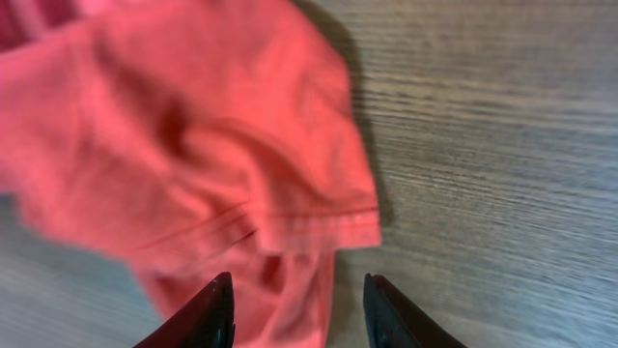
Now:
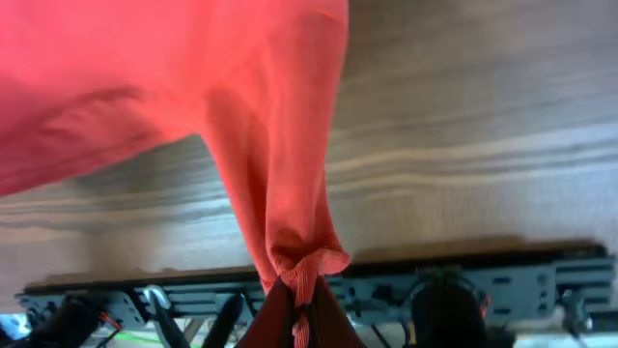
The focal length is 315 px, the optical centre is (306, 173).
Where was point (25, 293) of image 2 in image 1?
out of view
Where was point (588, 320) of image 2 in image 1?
out of view
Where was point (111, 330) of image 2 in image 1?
out of view
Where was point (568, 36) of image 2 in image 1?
out of view
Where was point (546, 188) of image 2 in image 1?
out of view
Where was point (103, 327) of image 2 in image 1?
out of view
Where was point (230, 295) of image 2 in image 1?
out of view
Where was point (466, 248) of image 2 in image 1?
out of view
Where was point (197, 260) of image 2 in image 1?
out of view
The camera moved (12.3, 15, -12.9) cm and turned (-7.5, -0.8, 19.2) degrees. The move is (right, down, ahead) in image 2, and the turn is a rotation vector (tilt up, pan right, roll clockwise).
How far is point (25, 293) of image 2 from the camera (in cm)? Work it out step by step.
Same point in image 1: out of view, so can't triangulate
Estimated depth ≈ 50.7 cm
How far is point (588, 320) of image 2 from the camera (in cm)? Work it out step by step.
Same point in image 1: out of view, so can't triangulate
Estimated depth ≈ 30.2 cm
